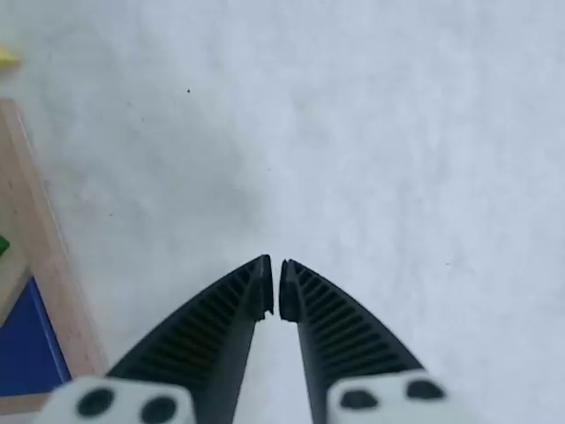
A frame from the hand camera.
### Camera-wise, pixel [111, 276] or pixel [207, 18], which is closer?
pixel [207, 18]

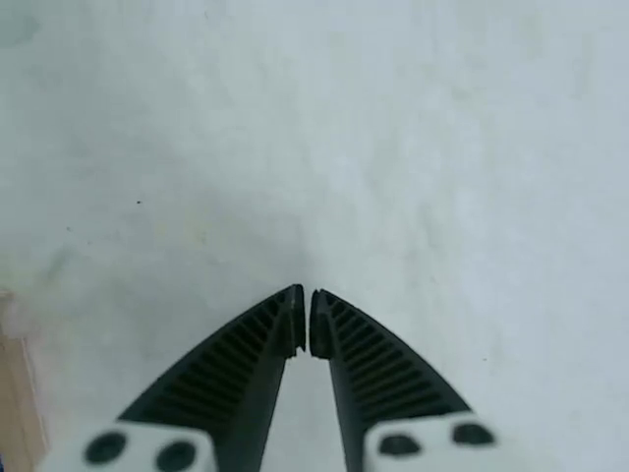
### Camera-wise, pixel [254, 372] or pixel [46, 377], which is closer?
pixel [254, 372]

